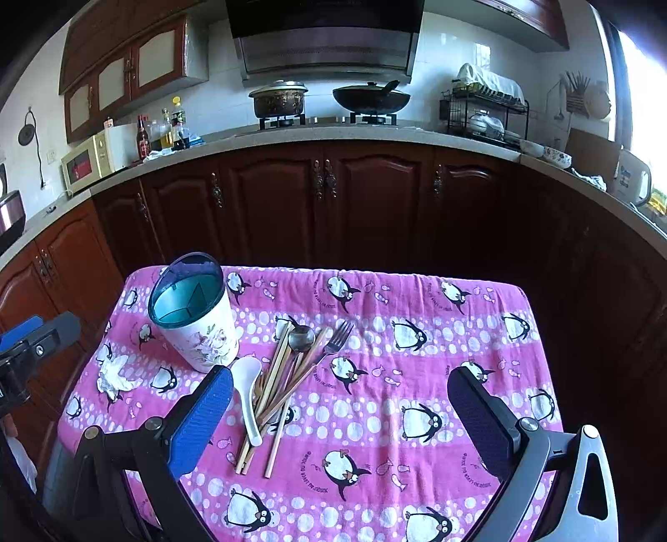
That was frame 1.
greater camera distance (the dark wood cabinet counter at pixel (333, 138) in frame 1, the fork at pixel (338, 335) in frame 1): the dark wood cabinet counter
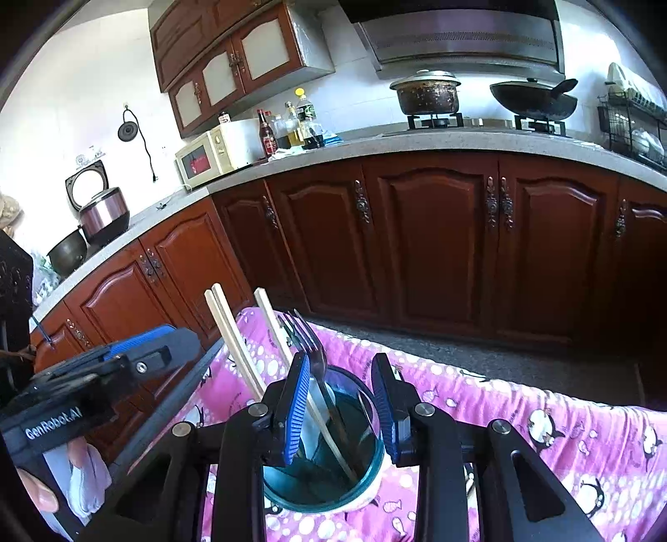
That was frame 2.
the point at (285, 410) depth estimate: 8 cm
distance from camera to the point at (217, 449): 6 cm
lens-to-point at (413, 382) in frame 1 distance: 33 cm
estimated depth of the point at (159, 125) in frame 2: 110 cm
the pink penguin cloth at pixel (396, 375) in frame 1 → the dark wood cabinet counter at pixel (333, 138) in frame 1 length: 77 cm
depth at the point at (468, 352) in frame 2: 92 cm
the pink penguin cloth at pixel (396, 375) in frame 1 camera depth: 34 cm
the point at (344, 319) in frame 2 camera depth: 118 cm
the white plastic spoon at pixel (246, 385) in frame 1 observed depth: 33 cm
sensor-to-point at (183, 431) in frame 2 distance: 6 cm
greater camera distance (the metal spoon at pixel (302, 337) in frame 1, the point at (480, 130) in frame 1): the point at (480, 130) in frame 1
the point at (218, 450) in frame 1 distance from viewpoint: 25 cm
